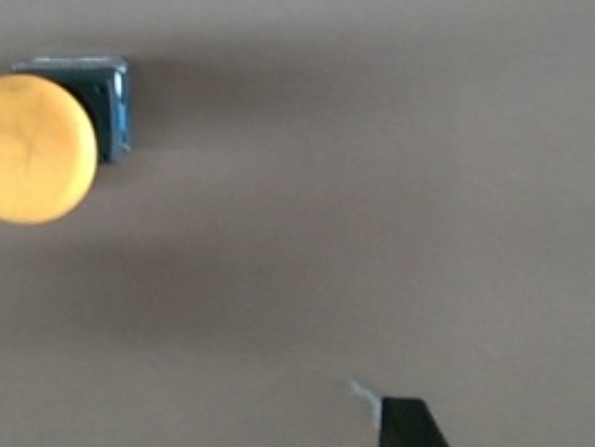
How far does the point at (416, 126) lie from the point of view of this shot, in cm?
I'd say 30.7 cm.
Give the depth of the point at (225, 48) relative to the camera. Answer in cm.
That's 29.0 cm.
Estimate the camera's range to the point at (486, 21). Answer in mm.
Roughly 298 mm.
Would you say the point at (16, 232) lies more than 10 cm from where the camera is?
Yes.
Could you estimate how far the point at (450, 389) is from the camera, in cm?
About 34.0 cm.
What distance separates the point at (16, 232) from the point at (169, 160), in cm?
roughly 6.1 cm
